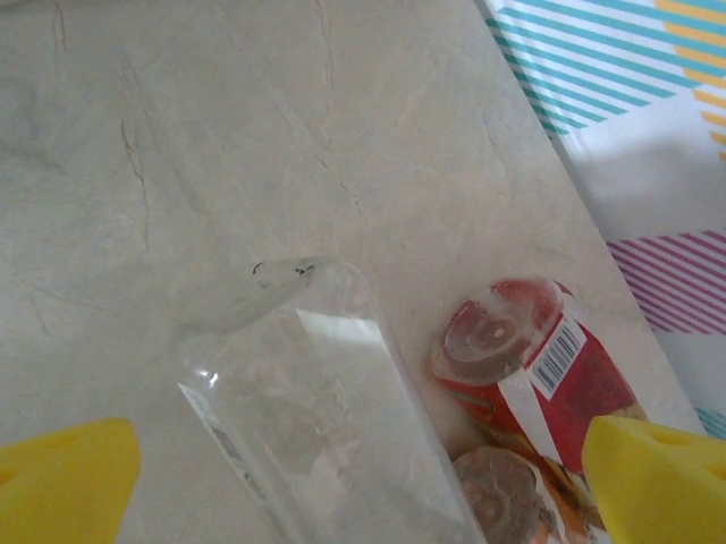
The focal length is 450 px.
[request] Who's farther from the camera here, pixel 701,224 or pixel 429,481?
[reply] pixel 701,224
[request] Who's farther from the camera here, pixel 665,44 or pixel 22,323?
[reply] pixel 665,44
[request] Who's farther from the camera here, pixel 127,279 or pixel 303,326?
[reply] pixel 127,279
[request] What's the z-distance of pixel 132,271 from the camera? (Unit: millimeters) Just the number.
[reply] 175
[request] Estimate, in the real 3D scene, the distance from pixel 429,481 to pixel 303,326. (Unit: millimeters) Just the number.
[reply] 64
